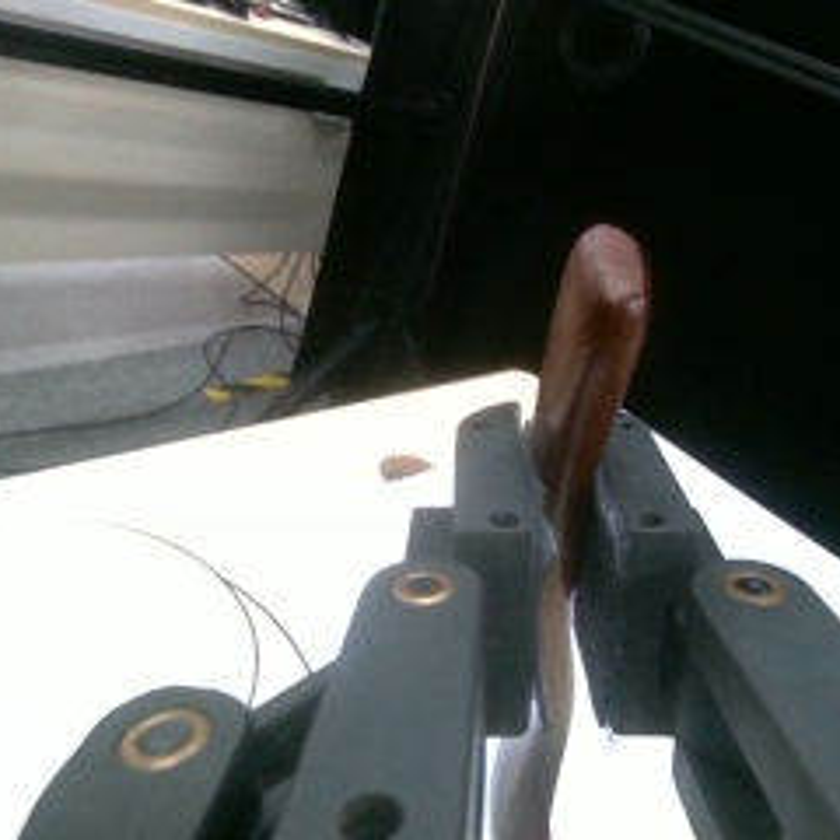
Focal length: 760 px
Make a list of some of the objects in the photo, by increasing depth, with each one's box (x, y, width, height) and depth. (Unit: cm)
- black cable: [203, 326, 84, 101], 176.8 cm
- black cable: [220, 252, 102, 102], 215.4 cm

